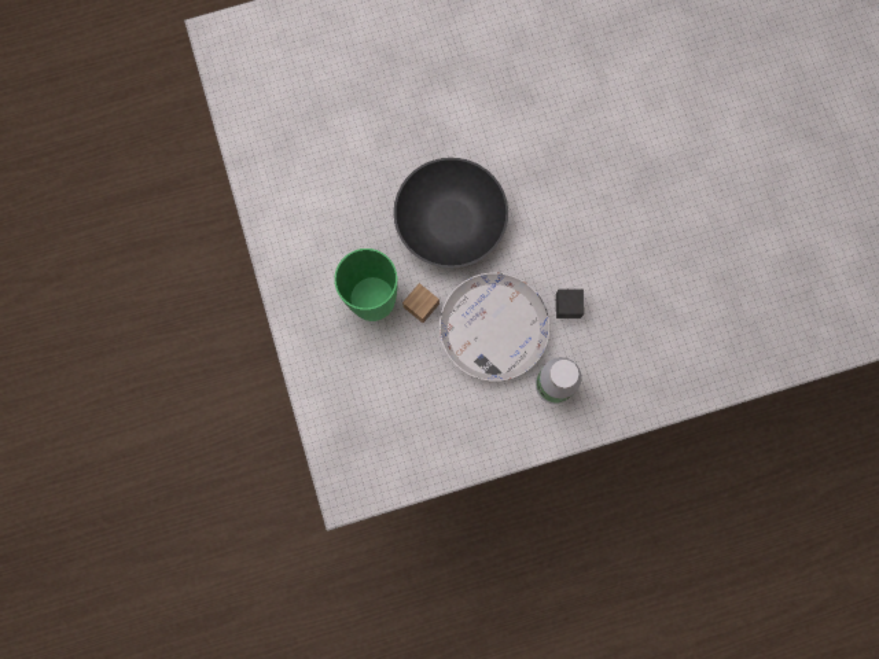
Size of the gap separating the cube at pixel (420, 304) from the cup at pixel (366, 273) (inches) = 0.3
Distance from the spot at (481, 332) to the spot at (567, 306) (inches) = 4.1
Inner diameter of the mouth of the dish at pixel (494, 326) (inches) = 4.9
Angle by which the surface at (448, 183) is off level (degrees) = 42
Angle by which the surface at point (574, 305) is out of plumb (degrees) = 90
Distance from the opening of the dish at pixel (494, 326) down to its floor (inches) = 0.7
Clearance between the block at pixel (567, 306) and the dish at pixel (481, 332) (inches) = 0.4
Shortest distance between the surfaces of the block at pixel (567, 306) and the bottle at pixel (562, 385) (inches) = 2.2
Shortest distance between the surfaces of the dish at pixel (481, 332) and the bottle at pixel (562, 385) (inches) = 0.4
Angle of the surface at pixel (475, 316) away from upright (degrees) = 90
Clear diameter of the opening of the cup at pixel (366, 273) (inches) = 2.5
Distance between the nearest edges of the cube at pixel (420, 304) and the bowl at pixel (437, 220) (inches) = 1.0
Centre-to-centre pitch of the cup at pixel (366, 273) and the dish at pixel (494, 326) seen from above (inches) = 5.8
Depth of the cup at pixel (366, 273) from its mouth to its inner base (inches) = 3.9
